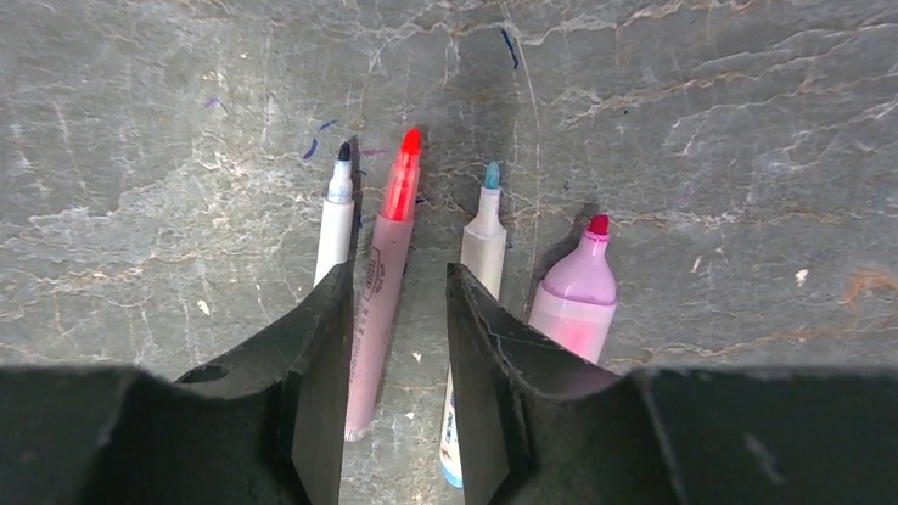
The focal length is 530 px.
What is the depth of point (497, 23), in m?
0.142
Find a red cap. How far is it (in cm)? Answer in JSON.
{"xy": [600, 222], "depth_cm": 15.1}
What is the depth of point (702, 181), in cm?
15.3
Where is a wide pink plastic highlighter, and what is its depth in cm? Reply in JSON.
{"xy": [574, 298], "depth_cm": 15.3}
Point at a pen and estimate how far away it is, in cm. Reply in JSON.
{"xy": [392, 231], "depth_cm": 15.6}
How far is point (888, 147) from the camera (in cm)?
14.8
